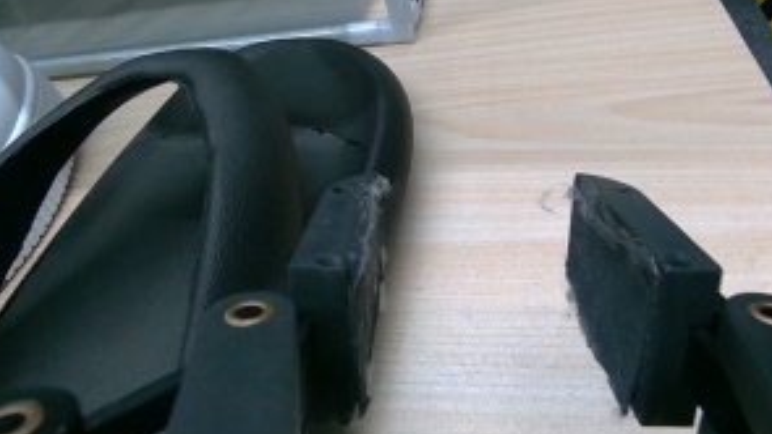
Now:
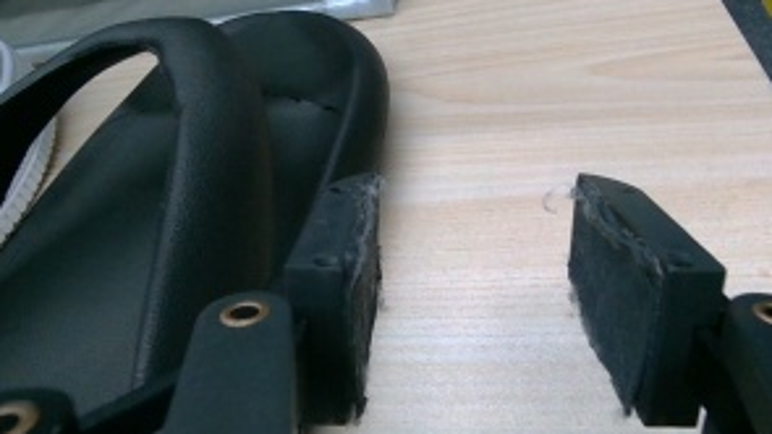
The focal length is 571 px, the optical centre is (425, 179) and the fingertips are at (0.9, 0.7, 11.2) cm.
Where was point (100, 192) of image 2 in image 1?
[124, 220]
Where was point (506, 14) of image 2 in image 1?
[528, 46]
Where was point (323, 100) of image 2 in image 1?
[346, 133]
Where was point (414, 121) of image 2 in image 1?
[438, 156]
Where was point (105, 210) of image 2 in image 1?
[129, 241]
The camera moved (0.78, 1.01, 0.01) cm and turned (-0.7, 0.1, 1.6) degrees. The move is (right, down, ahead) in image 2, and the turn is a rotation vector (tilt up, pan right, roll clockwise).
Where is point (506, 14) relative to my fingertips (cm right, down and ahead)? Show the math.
In image 1: (528, 46)
Lens distortion: small
Corrected for the turn = (528, 46) rotated by (0.7, -0.1, -1.6) degrees = (523, 36)
Parallax in y = 36 - 14 = 22 px
Pixels from centre = 36 - 179 = -143 px
Depth = (focal length * move down - pixels from centre * move ahead) / parallax = (571 * 1.01 - (-143) * 0.01) / 22 = (576.71 - (-1.43)) / 22 = 578.14 / 22 = 26.3 cm
Right of the camera = (x - centre x) * depth / focal length = (506 - 425) * 26.3 / 571 = 3.7 cm
Down from the camera = (y - centre y) * depth / focal length = (14 - 179) * 26.3 / 571 = -7.6 cm
Offset = (right, down, depth) - fingertips = (3.7, -7.6, 26.3) - (0.9, 0.7, 11.2) = (2.8, -8.3, 15.1) cm
Between the fingers? no
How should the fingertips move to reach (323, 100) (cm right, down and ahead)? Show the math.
In image 1: (346, 133)
Lens distortion: small
Corrected for the turn = (346, 133) rotated by (0.7, -0.1, -1.6) degrees = (344, 128)
Parallax in y = 128 - 100 = 28 px
Pixels from centre = 128 - 179 = -51 px
Depth = (focal length * move down - pixels from centre * move ahead) / parallax = (571 * 1.01 - (-51) * 0.01) / 28 = (576.71 - (-0.51)) / 28 = 577.22 / 28 = 20.6 cm
Right of the camera = (x - centre x) * depth / focal length = (323 - 425) * 20.6 / 571 = -3.7 cm
Down from the camera = (y - centre y) * depth / focal length = (100 - 179) * 20.6 / 571 = -2.9 cm
Offset = (right, down, depth) - fingertips = (-3.7, -2.9, 20.6) - (0.9, 0.7, 11.2) = (-4.6, -3.6, 9.4) cm
Between the fingers? no
